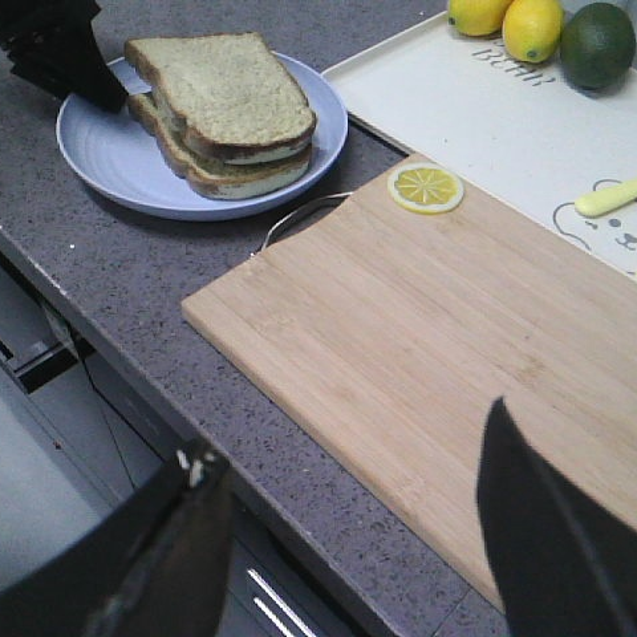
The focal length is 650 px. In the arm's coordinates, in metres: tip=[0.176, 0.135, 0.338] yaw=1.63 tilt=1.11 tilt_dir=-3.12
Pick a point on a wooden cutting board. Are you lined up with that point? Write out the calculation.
Wooden cutting board: at (474, 345)
Going straight down, the gripper lands: below the image
Error right in the image: about 0.093 m
Error up in the image: about 0.199 m
Image right, in the arm's axes = (cos(yaw), sin(yaw)) = (cos(1.63), sin(1.63)) = (-0.059, 0.998)
Image up, in the arm's axes = (-sin(yaw), cos(yaw)) = (-0.998, -0.059)
Move = error right * image right + error up * image up = 0.093 * (-0.059, 0.998) + 0.199 * (-0.998, -0.059) = (-0.204, 0.081) m
Target = tip + move = (0.176, 0.135) + (-0.204, 0.081) = (-0.028, 0.216) m
Length of the move = sqrt((-0.204)^2 + 0.081^2) = 0.219 m
Lined up (within 0.02 m)? 0.219 >= 0.02, so no
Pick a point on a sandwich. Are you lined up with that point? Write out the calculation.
Sandwich: at (224, 126)
Going straight down, the gripper lands: below the image
Error right in the image: about -0.076 m
Error up in the image: about 0.361 m
Image right, in the arm's axes = (cos(yaw), sin(yaw)) = (cos(1.63), sin(1.63)) = (-0.059, 0.998)
Image up, in the arm's axes = (-sin(yaw), cos(yaw)) = (-0.998, -0.059)
Move = error right * image right + error up * image up = -0.076 * (-0.059, 0.998) + 0.361 * (-0.998, -0.059) = (-0.356, -0.097) m
Target = tip + move = (0.176, 0.135) + (-0.356, -0.097) = (-0.180, 0.038) m
Length of the move = sqrt((-0.356)^2 + (-0.097)^2) = 0.369 m
Lined up (within 0.02 m)? 0.369 >= 0.02, so no
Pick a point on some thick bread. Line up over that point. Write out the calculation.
Thick bread: at (218, 84)
Going straight down, the gripper lands: below the image
Error right in the image: about -0.085 m
Error up in the image: about 0.409 m
Image right, in the arm's axes = (cos(yaw), sin(yaw)) = (cos(1.63), sin(1.63)) = (-0.059, 0.998)
Image up, in the arm's axes = (-sin(yaw), cos(yaw)) = (-0.998, -0.059)
Move = error right * image right + error up * image up = -0.085 * (-0.059, 0.998) + 0.409 * (-0.998, -0.059) = (-0.403, -0.109) m
Target = tip + move = (0.176, 0.135) + (-0.403, -0.109) = (-0.227, 0.026) m
Length of the move = sqrt((-0.403)^2 + (-0.109)^2) = 0.417 m
Lined up before the move (within 0.02 m)? 0.417 >= 0.02, so no
